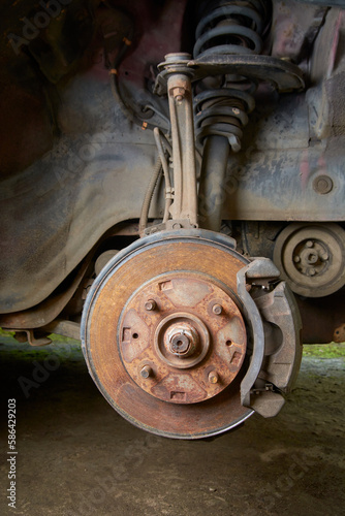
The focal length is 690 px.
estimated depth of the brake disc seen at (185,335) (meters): 0.821
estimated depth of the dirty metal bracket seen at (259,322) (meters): 0.814
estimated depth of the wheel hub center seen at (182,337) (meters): 0.819
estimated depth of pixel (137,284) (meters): 0.871
